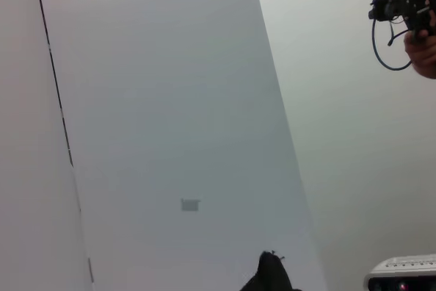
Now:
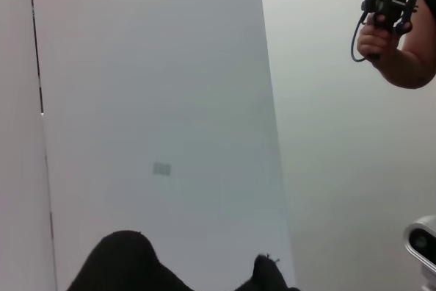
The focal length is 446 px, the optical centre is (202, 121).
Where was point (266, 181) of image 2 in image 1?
[291, 206]
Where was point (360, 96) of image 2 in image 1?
[372, 100]
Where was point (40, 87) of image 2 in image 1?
[66, 137]
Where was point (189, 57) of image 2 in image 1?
[203, 95]
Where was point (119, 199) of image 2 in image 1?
[152, 239]
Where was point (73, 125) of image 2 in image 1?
[100, 172]
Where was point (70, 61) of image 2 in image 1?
[92, 112]
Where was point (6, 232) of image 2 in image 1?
[51, 285]
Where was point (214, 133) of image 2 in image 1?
[235, 165]
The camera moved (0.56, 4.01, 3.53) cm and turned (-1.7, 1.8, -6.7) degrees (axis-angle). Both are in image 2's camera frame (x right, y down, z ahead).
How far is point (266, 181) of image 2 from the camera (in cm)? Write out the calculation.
Same point in image 1: (291, 206)
Lens distortion: small
With the camera's turn undone = (291, 206) rotated by (1.7, -1.8, 6.7) degrees = (266, 201)
Shift in y = 201 - 181 = 20 px
Pixels from centre = 201 - 121 = 80 px
Depth = (focal length * move down - pixels from centre * move ahead) / shift = (446 * 4.01 - 80 * 3.53) / 20 = (1788.46 - 282.4) / 20 = 1506.06 / 20 = 75.3 cm
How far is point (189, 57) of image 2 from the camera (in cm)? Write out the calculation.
Same point in image 1: (203, 95)
Lens distortion: small
With the camera's turn undone = (203, 95) rotated by (1.7, -1.8, 6.7) degrees = (193, 81)
Shift in y = 81 - 57 = 24 px
Pixels from centre = 81 - 121 = -40 px
Depth = (focal length * move down - pixels from centre * move ahead) / shift = (446 * 4.01 - (-40) * 3.53) / 24 = (1788.46 - (-141.2)) / 24 = 1929.66 / 24 = 80.4 cm
